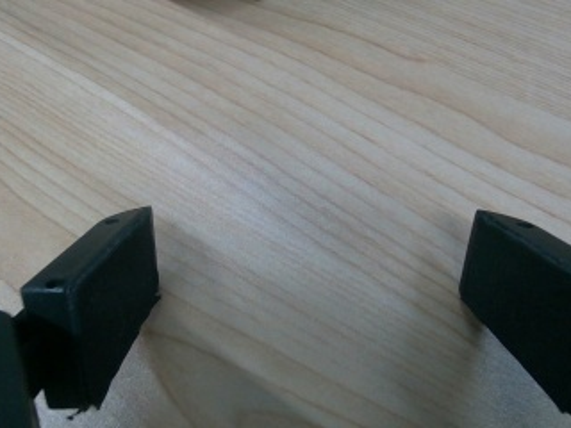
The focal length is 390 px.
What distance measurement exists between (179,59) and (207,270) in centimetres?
8.2

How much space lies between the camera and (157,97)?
131mm

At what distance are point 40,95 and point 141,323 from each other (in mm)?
95

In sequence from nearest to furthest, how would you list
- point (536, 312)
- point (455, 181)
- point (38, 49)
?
point (536, 312) → point (455, 181) → point (38, 49)

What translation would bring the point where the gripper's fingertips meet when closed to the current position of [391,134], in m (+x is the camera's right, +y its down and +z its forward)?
(0.030, -0.032, 0.014)

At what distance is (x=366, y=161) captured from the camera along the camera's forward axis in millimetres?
122

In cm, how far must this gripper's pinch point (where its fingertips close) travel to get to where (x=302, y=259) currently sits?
0.9

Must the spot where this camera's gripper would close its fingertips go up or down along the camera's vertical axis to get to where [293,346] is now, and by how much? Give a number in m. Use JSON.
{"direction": "down", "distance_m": 0.026}

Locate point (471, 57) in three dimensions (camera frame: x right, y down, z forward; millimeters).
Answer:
(69, -58, 145)

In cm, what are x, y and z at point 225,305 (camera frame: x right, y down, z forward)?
(-1.5, 2.4, 9.9)

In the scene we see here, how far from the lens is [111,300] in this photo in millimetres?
69

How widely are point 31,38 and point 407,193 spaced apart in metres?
0.150

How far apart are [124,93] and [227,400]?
104 mm

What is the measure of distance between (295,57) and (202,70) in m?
0.034

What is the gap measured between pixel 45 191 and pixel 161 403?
7.1cm

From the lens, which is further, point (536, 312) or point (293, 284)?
point (293, 284)

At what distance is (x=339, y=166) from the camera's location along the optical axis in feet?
0.395

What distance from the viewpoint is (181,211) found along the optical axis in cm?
11.1

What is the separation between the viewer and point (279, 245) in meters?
0.108

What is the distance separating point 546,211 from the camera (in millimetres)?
115

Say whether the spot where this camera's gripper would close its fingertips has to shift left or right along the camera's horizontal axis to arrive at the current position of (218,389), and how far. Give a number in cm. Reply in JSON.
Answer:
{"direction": "left", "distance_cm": 2.0}

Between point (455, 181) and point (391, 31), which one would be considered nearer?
point (455, 181)

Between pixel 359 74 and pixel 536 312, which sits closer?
pixel 536 312

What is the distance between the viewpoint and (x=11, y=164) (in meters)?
0.117

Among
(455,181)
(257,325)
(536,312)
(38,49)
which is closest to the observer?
(536,312)

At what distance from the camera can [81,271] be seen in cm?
6.1

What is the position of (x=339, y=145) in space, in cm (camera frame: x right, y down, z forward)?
(1.7, -2.2, 12.4)
